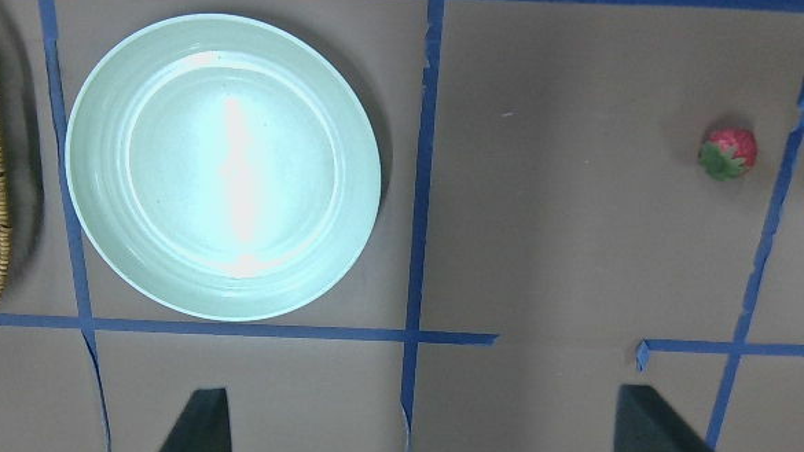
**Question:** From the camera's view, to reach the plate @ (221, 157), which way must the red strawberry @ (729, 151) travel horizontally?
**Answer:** Left

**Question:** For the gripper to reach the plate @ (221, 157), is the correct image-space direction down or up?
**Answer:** Up

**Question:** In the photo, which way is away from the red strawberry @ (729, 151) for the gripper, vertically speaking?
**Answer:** Down

